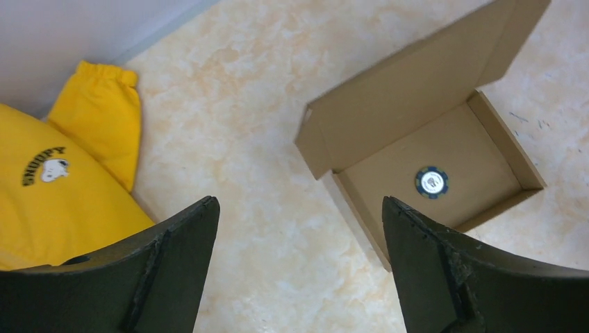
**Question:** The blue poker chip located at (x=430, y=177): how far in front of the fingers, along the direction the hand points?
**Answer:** ~0.149 meters

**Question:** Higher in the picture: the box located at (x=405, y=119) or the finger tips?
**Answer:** the box located at (x=405, y=119)

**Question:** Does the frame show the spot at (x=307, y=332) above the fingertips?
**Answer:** no

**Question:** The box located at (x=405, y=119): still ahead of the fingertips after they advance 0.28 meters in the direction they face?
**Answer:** no

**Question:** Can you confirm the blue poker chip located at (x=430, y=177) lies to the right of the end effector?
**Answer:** yes

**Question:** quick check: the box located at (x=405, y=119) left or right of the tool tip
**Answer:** right

